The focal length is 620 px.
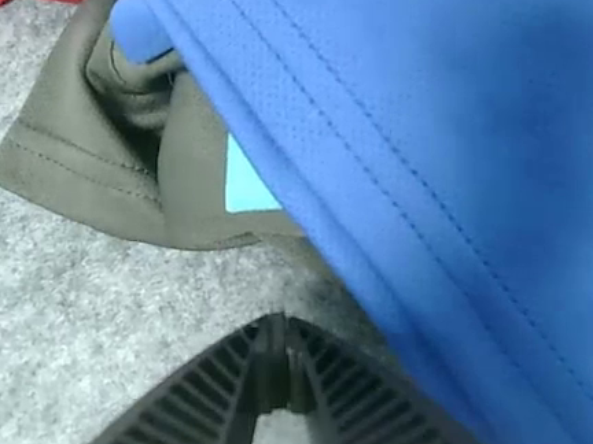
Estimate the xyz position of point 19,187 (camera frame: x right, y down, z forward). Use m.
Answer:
(-0.080, -0.010, 0.184)

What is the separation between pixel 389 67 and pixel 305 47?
18mm

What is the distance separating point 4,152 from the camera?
18.5cm

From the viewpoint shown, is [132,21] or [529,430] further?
[132,21]

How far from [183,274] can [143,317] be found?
0.051ft

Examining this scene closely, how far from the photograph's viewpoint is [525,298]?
0.114 m

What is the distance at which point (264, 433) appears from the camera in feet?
0.513

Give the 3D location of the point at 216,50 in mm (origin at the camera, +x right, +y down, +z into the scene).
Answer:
(-17, -36, 132)

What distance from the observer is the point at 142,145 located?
0.175m

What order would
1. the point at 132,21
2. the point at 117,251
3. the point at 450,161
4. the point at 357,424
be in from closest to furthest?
the point at 357,424 → the point at 450,161 → the point at 132,21 → the point at 117,251

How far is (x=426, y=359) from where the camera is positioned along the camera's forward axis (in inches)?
4.87

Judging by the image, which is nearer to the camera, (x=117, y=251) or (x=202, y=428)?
(x=202, y=428)

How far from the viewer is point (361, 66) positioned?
123mm

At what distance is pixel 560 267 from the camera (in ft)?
0.373

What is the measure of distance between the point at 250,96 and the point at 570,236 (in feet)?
0.225

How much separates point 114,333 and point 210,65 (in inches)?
3.16

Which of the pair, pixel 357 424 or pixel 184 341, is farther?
pixel 184 341

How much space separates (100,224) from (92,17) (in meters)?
0.058

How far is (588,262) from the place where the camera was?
0.113m

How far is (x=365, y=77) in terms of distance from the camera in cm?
12.2

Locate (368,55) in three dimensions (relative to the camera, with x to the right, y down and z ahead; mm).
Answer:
(14, -33, 122)

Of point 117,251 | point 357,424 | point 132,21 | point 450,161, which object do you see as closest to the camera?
point 357,424

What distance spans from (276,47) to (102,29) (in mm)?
69
